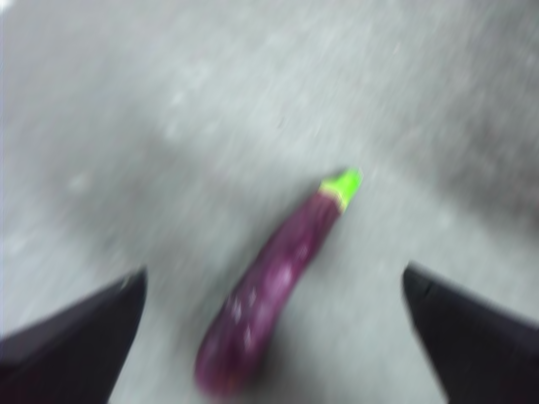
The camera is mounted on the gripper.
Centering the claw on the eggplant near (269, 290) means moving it 0cm to the left and 7cm down.
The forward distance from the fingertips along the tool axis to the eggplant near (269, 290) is 9cm.
